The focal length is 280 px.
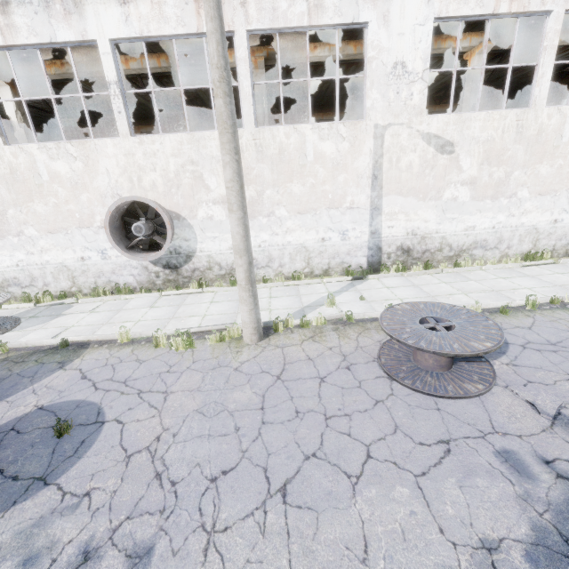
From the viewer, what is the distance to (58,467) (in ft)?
13.4

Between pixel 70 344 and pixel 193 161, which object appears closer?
pixel 70 344

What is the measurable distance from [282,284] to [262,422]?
21.1 feet

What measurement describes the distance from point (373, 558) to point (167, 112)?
97.0 ft

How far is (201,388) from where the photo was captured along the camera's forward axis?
5.50 metres

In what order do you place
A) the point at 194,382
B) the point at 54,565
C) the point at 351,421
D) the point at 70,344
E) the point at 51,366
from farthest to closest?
1. the point at 70,344
2. the point at 51,366
3. the point at 194,382
4. the point at 351,421
5. the point at 54,565

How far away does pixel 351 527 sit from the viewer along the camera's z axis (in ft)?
10.3

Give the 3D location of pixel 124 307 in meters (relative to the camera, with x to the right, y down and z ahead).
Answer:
(-5.47, 0.77, 9.70)

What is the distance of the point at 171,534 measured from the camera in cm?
319

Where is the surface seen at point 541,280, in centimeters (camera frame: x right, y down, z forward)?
(846, -13, 935)

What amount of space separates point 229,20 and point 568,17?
1645 cm

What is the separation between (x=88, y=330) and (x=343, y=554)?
8.37 meters

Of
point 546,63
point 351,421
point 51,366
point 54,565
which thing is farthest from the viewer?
point 546,63

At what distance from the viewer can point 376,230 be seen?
10758 mm

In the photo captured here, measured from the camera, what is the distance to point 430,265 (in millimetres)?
10812

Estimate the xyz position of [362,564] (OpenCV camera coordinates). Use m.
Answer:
(0.77, 2.78, 2.82)

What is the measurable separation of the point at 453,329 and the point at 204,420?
4816mm

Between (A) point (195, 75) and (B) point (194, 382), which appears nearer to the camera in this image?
(B) point (194, 382)

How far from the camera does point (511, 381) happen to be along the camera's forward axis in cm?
507

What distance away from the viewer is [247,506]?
3414 millimetres

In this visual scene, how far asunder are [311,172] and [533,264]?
8979 mm

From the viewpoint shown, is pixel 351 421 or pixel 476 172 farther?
pixel 476 172

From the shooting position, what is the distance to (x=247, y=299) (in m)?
6.50
